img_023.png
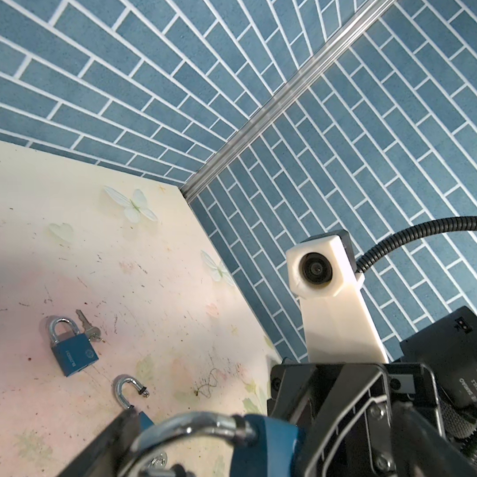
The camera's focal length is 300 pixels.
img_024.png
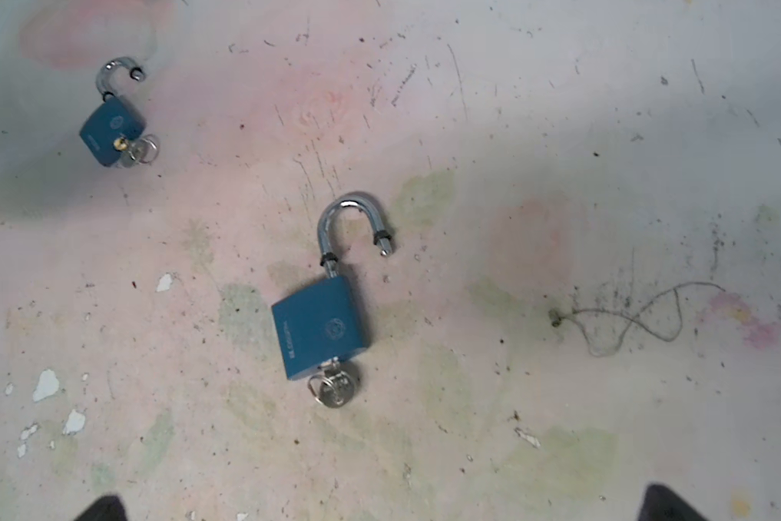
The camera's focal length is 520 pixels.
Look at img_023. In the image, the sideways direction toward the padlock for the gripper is left.
